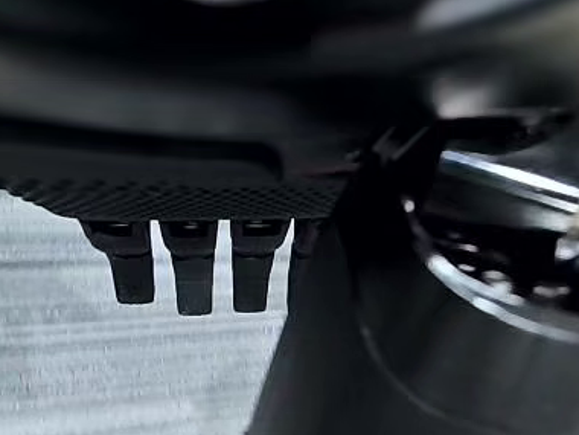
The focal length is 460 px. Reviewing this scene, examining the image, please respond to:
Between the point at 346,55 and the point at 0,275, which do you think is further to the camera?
the point at 0,275

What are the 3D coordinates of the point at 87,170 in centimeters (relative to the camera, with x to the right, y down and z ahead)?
(-3.2, -0.7, 7.1)

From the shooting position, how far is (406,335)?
0.070 m

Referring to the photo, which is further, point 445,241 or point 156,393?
point 156,393

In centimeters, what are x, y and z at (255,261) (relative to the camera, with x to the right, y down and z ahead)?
(-1.0, 1.3, 13.7)

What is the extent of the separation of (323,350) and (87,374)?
55.0cm

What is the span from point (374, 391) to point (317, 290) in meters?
0.019

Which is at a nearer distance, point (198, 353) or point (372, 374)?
point (372, 374)

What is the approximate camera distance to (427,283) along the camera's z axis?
0.068 meters

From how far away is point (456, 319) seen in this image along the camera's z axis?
0.218ft

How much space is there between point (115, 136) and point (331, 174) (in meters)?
0.034

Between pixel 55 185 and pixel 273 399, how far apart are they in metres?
0.055

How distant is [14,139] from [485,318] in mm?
70

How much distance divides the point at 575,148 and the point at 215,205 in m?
0.058

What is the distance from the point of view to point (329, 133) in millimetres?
69

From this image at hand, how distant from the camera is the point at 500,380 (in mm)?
66

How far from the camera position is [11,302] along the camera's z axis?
20.95 inches

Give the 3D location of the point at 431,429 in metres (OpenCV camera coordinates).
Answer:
(0.022, 0.032, 0.070)

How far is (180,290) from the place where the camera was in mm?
164

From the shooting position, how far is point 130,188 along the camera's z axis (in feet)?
0.252

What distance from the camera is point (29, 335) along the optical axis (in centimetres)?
52.7
